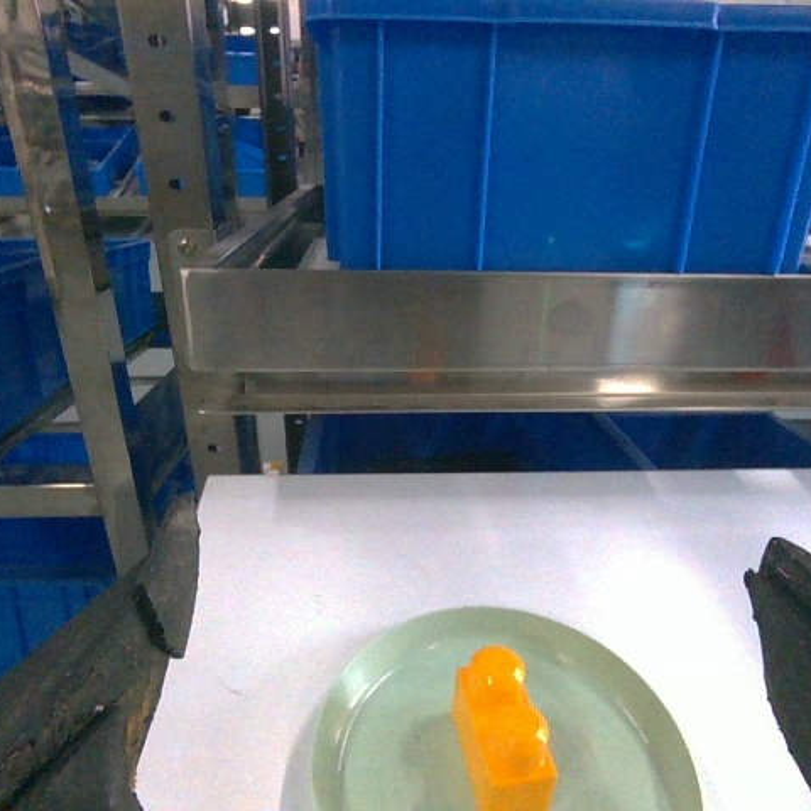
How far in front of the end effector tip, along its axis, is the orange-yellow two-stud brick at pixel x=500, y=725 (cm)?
11.3 centimeters.

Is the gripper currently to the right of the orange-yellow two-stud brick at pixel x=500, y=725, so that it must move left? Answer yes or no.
No.

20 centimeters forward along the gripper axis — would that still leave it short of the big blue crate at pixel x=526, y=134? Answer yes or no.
Yes.

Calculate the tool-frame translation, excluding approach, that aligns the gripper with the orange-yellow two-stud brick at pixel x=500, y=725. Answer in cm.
3.3 centimeters right, 19.9 centimeters down.

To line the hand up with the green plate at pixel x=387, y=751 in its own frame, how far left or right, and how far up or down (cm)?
1.8 centimeters left, 24.6 centimeters down.

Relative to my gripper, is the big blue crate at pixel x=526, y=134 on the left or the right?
Right.

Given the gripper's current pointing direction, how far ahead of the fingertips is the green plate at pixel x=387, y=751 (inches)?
5.2 inches.

